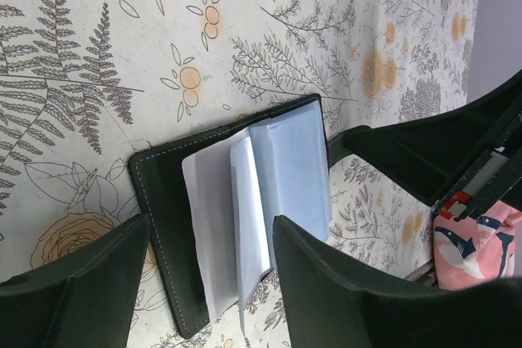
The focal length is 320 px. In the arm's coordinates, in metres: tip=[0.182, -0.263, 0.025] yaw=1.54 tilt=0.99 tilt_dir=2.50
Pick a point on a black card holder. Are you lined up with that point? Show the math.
Black card holder: at (155, 170)
Spot straight below the gripper: (184, 213)
Offset right in the image ≈ -0.017 m
Offset up in the image ≈ 0.023 m
Image right, in the arm's axes = (cos(yaw), sin(yaw)) = (cos(1.54), sin(1.54)) = (0.031, 1.000)
Image up, in the arm's axes = (-sin(yaw), cos(yaw)) = (-1.000, 0.031)
Move = offset right × image right + offset up × image up = -0.017 × (0.031, 1.000) + 0.023 × (-1.000, 0.031) = (-0.024, -0.016) m
New position = tip + move = (0.182, -0.263) + (-0.024, -0.016) = (0.158, -0.279) m
Length of the move = √((-0.024)² + (-0.016)²) = 0.029 m
Lined up (within 0.02 m)? 0.029 ≥ 0.02, so no
